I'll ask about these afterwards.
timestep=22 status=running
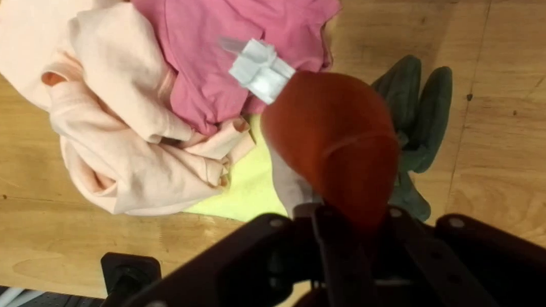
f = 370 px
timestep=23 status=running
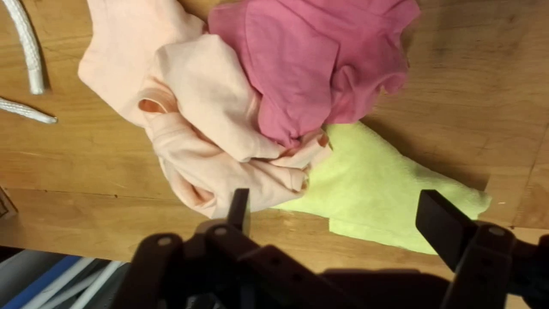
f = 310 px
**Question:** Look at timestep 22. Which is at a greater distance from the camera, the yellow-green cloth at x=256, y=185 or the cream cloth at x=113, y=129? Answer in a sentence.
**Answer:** It's the yellow-green cloth.

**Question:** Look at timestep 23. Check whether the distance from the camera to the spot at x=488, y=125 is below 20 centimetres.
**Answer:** no

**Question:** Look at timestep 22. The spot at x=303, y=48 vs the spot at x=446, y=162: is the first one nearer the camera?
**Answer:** yes

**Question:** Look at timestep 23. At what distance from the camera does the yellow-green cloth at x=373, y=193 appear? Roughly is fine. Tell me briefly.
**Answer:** Depth: 32 centimetres.

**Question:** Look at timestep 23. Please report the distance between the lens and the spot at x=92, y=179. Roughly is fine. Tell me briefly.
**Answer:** Estimated at 47 centimetres.

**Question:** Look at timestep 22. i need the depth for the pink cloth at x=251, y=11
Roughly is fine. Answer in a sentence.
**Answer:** That's 32 centimetres.

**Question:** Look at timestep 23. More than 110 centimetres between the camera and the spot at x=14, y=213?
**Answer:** no

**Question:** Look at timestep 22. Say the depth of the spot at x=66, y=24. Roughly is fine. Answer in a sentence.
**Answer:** It's 36 centimetres away.

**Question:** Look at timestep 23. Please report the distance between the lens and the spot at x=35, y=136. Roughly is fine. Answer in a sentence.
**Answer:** The spot at x=35, y=136 sits about 45 centimetres away.

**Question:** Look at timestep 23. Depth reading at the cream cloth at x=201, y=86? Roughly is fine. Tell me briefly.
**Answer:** Estimated at 24 centimetres.

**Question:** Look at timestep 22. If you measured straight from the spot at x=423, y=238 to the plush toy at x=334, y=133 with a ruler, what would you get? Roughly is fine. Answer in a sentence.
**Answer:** That's roughly 4 centimetres.

